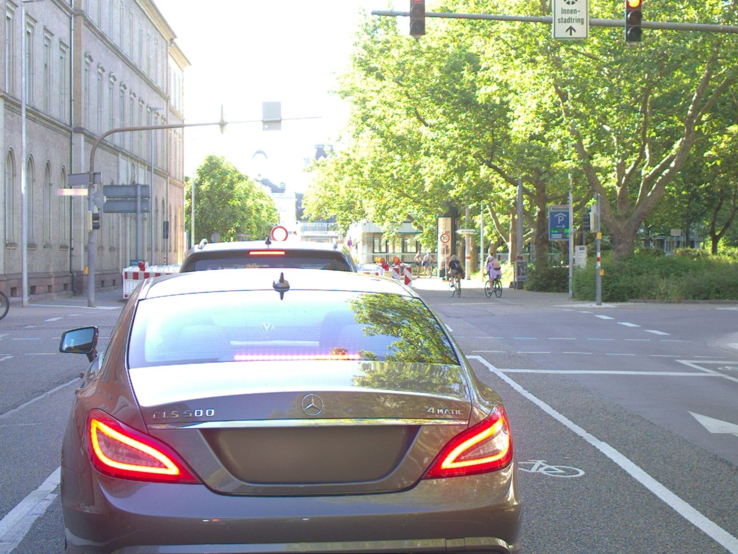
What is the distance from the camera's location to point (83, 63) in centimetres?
5602

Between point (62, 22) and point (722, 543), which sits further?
point (62, 22)

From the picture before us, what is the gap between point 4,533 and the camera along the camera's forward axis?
8738 mm

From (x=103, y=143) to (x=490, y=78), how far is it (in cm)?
1451

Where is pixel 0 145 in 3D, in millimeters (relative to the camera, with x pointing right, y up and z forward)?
(-10309, 3663, 44067)

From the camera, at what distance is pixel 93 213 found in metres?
56.6

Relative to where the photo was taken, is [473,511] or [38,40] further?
[38,40]

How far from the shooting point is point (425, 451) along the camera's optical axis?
18.8 ft

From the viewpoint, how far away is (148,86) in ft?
237

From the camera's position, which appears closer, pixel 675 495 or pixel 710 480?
pixel 675 495

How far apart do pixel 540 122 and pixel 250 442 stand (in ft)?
166

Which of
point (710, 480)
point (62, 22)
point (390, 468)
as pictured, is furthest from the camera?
point (62, 22)

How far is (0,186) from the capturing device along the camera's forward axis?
44074 millimetres

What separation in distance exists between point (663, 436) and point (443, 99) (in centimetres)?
5985

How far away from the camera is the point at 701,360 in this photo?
23556 millimetres

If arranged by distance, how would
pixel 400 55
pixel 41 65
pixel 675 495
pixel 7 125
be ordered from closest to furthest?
pixel 675 495 < pixel 7 125 < pixel 41 65 < pixel 400 55

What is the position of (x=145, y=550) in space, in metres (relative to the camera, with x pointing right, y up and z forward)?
(-0.79, -0.96, 5.60)

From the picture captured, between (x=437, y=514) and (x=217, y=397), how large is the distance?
0.91m

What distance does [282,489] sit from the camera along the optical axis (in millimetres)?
5669

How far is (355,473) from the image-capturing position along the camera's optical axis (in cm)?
580

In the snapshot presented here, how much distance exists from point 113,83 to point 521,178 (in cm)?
1905

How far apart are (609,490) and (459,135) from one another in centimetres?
6581

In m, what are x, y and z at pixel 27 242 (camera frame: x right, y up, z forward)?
(-10.06, 1.01, 46.40)
